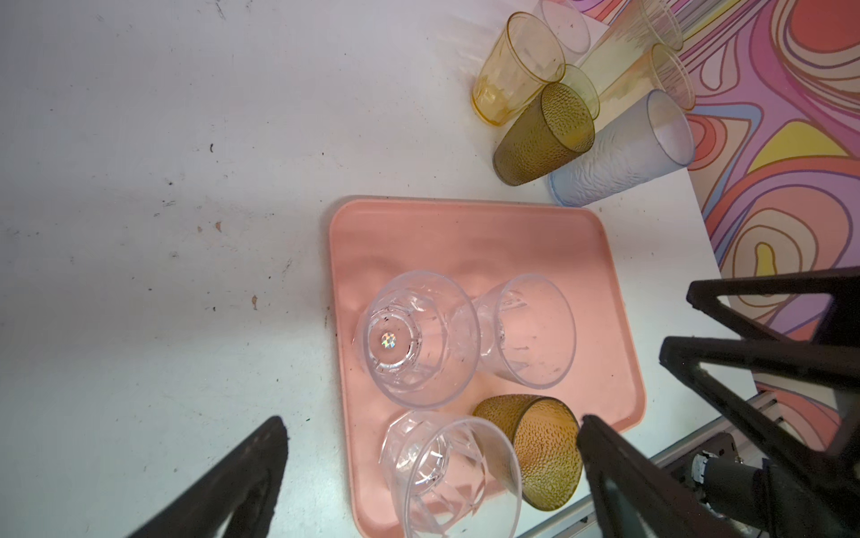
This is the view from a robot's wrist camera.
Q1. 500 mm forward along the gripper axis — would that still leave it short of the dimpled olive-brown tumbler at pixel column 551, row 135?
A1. Nope.

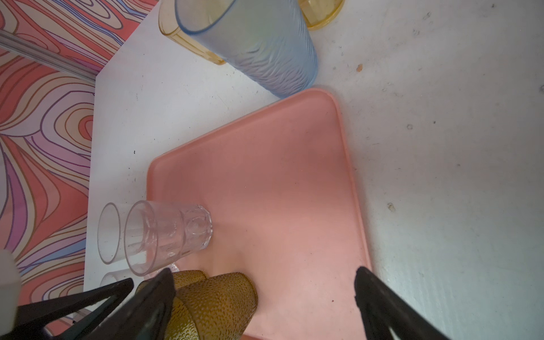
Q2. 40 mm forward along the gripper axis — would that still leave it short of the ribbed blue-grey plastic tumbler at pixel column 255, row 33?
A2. Yep.

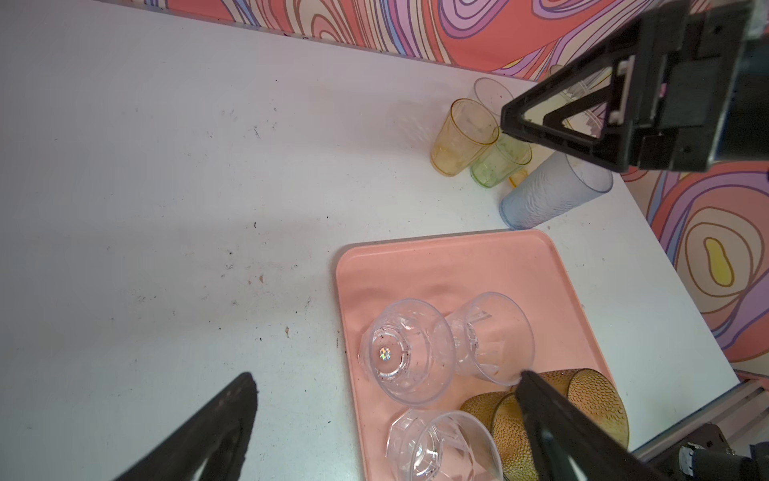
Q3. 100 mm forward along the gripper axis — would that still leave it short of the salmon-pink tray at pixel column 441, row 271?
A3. Yep.

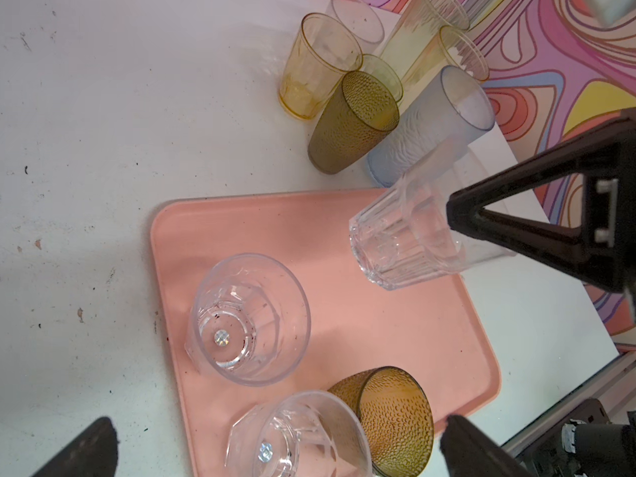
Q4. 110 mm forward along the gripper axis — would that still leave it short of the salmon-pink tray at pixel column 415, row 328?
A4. Yep.

